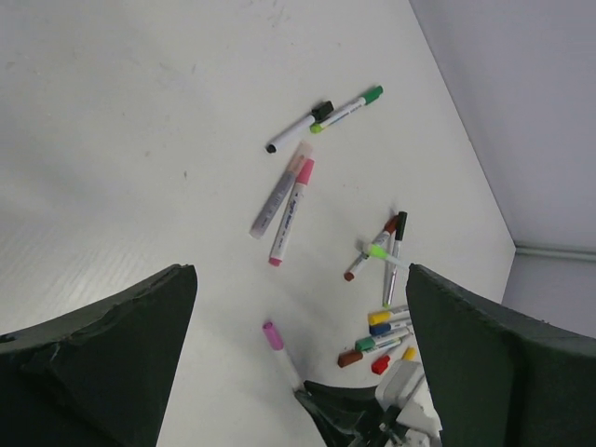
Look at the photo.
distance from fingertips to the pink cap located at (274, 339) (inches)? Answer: about 10.1 in
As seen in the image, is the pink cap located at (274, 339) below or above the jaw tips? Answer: below
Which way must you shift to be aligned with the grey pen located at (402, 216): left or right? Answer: right
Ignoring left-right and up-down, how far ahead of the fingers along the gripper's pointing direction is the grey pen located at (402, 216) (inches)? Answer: about 10.2 in
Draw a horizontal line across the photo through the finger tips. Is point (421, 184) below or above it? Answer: above
